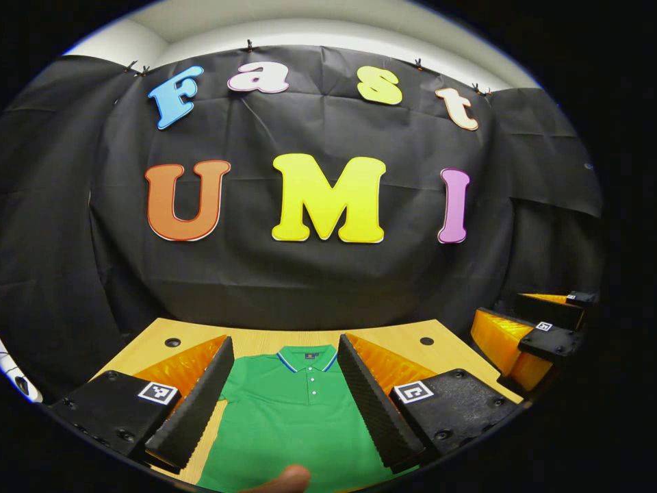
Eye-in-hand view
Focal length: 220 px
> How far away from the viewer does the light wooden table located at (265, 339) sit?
23.2 in
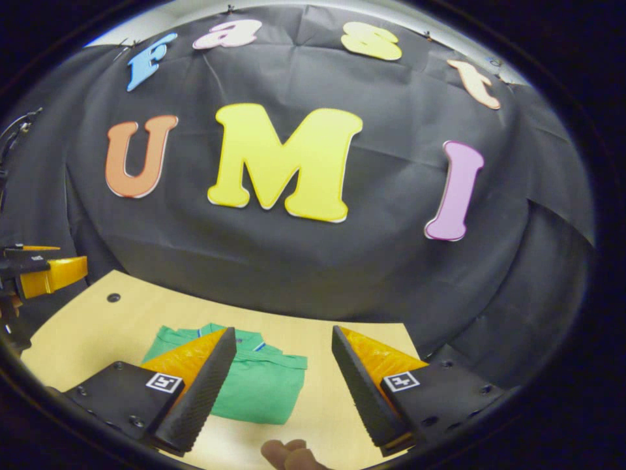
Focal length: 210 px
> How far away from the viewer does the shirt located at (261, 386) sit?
13.2 in
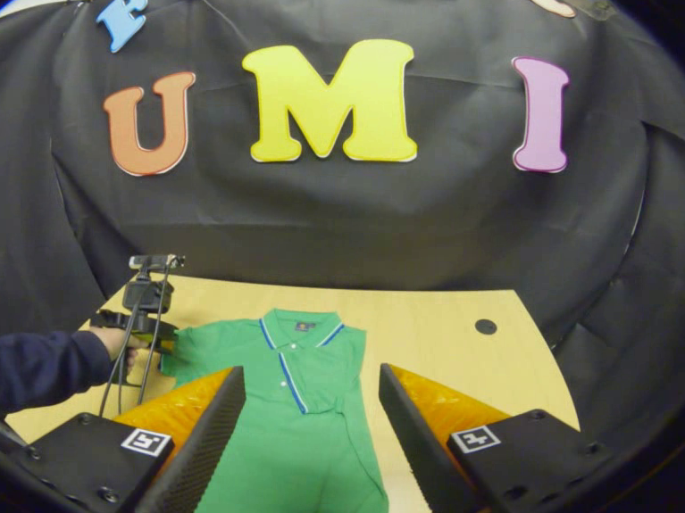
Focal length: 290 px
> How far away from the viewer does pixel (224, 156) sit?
22.1 in
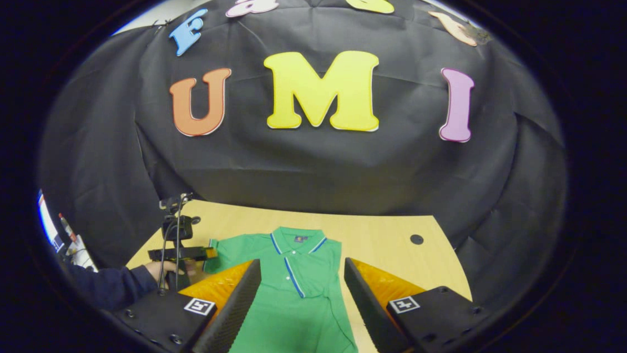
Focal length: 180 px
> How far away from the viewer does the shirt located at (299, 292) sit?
13.2 in
